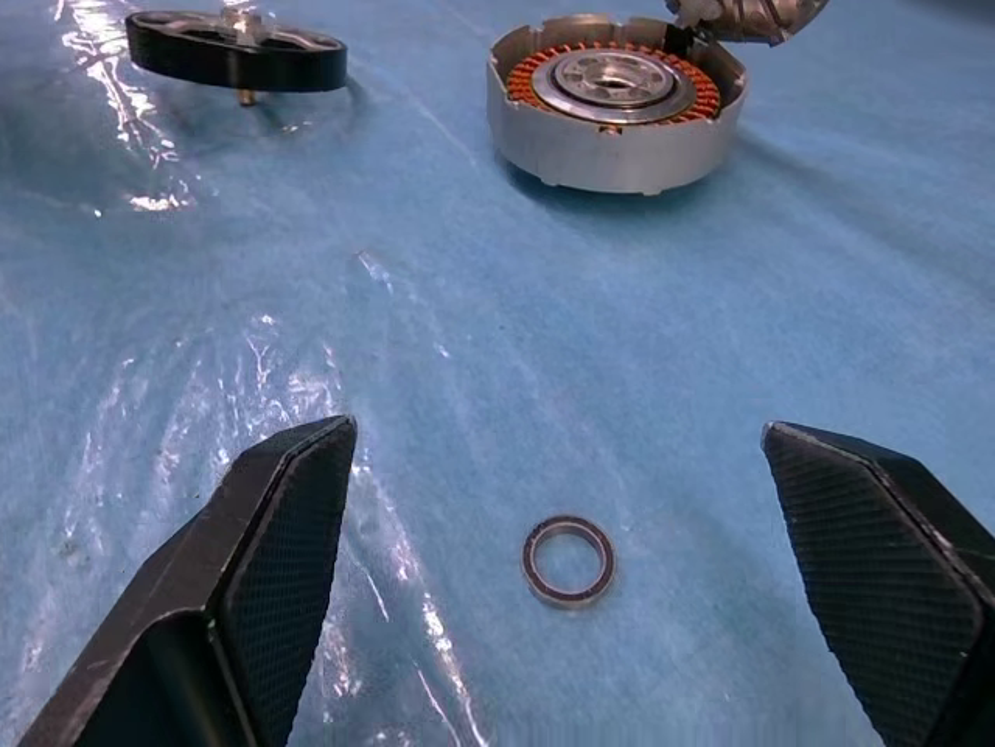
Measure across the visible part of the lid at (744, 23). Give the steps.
Actual span ≈ 4.6 cm
Endpoints: (677, 23), (809, 23)
Span in pixels = 809 - 677 = 132 px
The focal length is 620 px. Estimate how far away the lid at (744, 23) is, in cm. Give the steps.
Depth = focal length × actual span / span in pixels = 620 × 4.6 / 132 = 21.6 cm
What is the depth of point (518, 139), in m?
0.207
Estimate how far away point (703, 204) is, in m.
0.215
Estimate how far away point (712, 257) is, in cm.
19.8
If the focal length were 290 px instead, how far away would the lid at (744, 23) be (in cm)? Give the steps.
Depth = focal length × actual span / span in pixels = 290 × 4.6 / 132 = 10.1 cm
